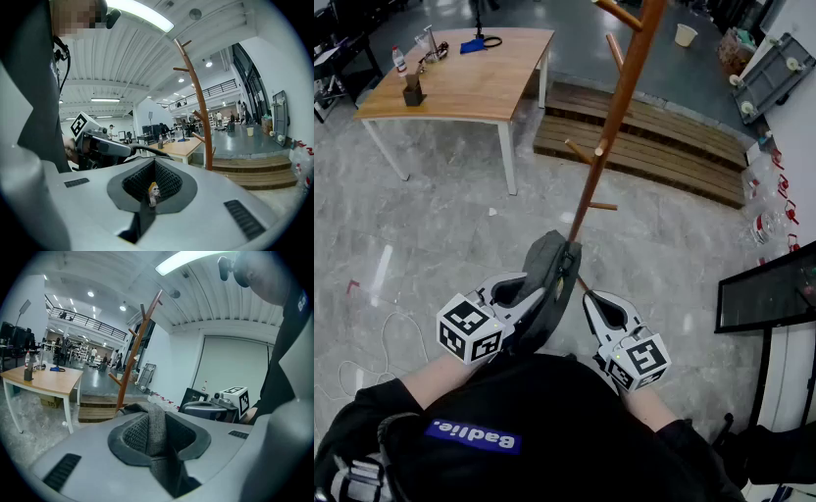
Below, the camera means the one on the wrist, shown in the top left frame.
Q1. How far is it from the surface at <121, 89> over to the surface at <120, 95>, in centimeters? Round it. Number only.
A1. 58

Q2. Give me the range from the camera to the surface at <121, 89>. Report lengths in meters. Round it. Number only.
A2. 2.73

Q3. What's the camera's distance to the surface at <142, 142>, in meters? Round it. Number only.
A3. 3.83

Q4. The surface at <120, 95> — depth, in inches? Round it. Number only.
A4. 127

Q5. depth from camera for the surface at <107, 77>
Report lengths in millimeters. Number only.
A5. 1843

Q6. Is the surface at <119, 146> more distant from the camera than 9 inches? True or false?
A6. false

